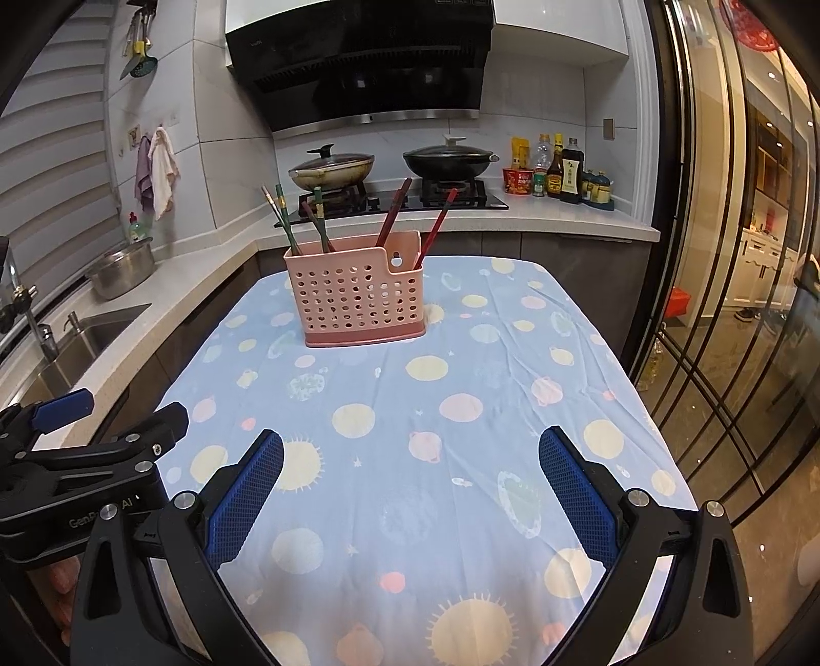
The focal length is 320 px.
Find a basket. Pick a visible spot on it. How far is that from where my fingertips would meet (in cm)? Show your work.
Where the fingertips would meet: at (414, 432), depth ≈ 12.9 cm
Basket: at (357, 294), depth ≈ 42.3 cm
Ahead = object depth − fingertip depth = 42.3 − 12.9 = 29.4 cm
Right of the fingertips ≈ -7.5 cm
Down from the fingertips ≈ -10.4 cm
Straight-line distance = √(ahead² + right² + down²) = √(29.4² + (-7.5)² + (-10.4)²) = 32.1 cm
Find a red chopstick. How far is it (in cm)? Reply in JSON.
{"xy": [451, 197], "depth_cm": 39.7}
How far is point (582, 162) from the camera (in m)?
0.938
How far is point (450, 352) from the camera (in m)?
0.437
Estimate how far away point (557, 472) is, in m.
0.095
